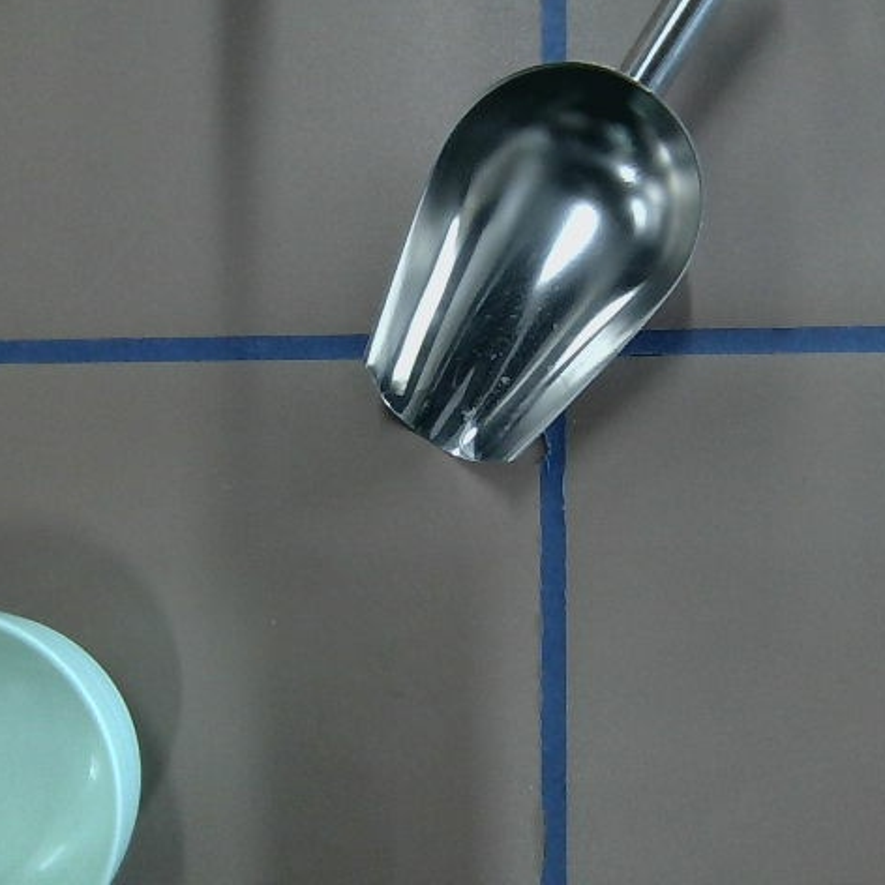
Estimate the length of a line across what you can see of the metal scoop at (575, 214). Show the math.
True size ≈ 9.7 cm
Edge pixels: (437, 159), (688, 259)
Size in the image = √((688 - 437)² + (259 - 159)²) = 270 px
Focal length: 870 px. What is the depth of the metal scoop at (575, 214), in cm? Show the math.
Depth = focal length · true size / size in the image = 870 · 9.7 / 270 = 31.3 cm
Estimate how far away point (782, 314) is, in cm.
33.6
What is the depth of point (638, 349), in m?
0.341
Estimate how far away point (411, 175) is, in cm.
35.3
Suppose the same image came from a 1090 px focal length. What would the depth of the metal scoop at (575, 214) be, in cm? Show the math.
Depth = focal length · true size / size in the image = 1090 · 9.7 / 270 = 39.2 cm
